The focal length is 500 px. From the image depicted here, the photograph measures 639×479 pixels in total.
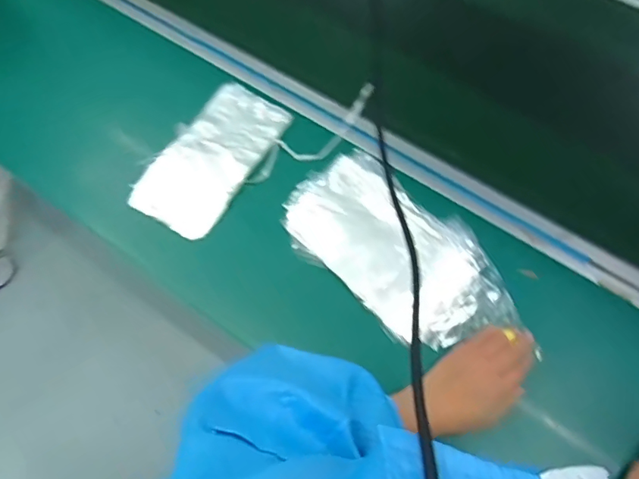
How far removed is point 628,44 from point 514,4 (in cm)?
22.9

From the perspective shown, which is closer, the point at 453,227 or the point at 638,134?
the point at 453,227

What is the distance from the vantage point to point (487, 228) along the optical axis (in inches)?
25.03

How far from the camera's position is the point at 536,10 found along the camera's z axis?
3.129 ft

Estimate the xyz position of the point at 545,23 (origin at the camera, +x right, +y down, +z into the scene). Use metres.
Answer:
(0.442, -0.422, 0.953)

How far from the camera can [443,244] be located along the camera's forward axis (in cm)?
61.4

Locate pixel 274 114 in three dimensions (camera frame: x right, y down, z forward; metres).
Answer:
(-0.064, -0.179, 0.719)

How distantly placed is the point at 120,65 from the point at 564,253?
2.399 feet

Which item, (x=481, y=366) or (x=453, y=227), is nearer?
(x=481, y=366)

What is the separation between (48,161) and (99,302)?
43.88 inches

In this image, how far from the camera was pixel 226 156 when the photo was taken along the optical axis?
27.71 inches

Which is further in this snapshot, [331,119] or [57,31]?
[57,31]

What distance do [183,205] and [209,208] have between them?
0.035 m

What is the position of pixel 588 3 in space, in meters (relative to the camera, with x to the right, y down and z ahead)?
(0.491, -0.431, 0.884)

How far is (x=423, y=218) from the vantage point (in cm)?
63.5

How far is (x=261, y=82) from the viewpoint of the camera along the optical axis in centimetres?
77.1

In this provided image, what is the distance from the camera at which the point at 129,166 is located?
749mm

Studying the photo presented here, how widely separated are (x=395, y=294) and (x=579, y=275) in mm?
235

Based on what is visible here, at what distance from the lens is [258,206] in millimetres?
665

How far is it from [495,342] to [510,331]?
0.028m

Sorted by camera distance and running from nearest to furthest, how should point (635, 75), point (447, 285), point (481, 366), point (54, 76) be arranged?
point (481, 366) → point (447, 285) → point (54, 76) → point (635, 75)

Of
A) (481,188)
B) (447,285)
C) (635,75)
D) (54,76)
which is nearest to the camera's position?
(447,285)

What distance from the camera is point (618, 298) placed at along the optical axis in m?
0.592
